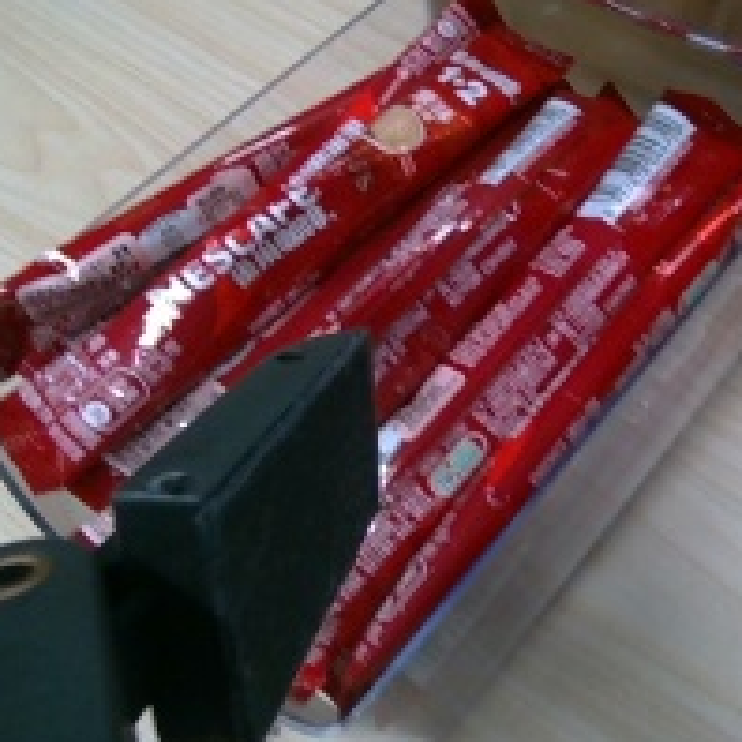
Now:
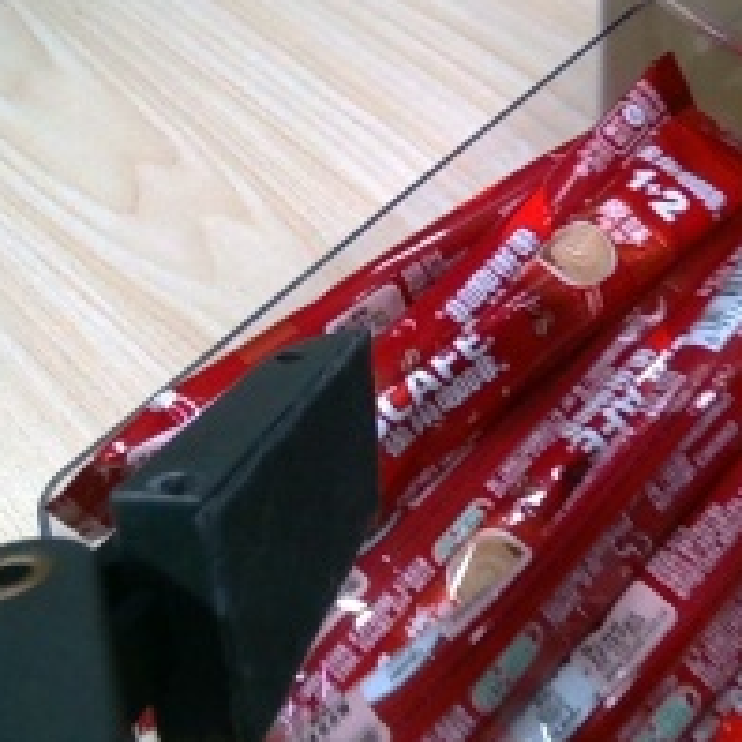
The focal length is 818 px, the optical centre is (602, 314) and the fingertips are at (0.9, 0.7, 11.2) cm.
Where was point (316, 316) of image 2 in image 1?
[178, 193]
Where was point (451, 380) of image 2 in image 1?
[286, 224]
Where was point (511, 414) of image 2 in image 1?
[345, 260]
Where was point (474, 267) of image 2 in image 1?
[312, 150]
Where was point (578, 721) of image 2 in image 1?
[388, 462]
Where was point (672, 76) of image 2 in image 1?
out of view
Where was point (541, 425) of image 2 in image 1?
[371, 268]
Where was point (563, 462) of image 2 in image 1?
[383, 285]
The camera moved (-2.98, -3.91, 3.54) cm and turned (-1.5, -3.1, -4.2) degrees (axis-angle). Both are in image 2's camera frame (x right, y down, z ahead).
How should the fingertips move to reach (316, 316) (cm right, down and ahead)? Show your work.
Same point in image 1: (178, 193)
Lens distortion: small
Corrected for the turn = (178, 193) rotated by (1.5, 3.1, 4.2) degrees = (241, 146)
Shift in y = 146 - 316 = -170 px
Pixels from centre = 146 - 314 = -168 px
Depth = (focal length × move down - pixels from centre × move ahead) / shift = (818 × (-3.91) - (-168) × 3.54) / (-170) = (-3198.38 - (-594.72)) / (-170) = -2603.66 / (-170) = 15.3 cm
Right of the camera = (x - centre x) × depth / focal length = (316 - 602) × 15.3 / 818 = -5.3 cm
Down from the camera = (y - centre y) × depth / focal length = (316 - 314) × 15.3 / 818 = 0.0 cm
Offset = (right, down, depth) - fingertips = (-5.3, 0.0, 15.3) - (0.9, 0.7, 11.2) = (-6.2, -0.7, 4.1) cm
Between the fingers? no
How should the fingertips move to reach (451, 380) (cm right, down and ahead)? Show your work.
Same point in image 1: (286, 224)
Lens distortion: small
Corrected for the turn = (286, 224) rotated by (1.5, 3.1, 4.2) degrees = (343, 183)
Shift in y = 183 - 380 = -197 px
Pixels from centre = 183 - 314 = -131 px
Depth = (focal length × move down - pixels from centre × move ahead) / shift = (818 × (-3.91) - (-131) × 3.54) / (-197) = (-3198.38 - (-463.74)) / (-197) = -2734.64 / (-197) = 13.9 cm
Right of the camera = (x - centre x) × depth / focal length = (451 - 602) × 13.9 / 818 = -2.6 cm
Down from the camera = (y - centre y) × depth / focal length = (380 - 314) × 13.9 / 818 = 1.1 cm
Offset = (right, down, depth) - fingertips = (-2.6, 1.1, 13.9) - (0.9, 0.7, 11.2) = (-3.5, 0.4, 2.7) cm
Between the fingers? no
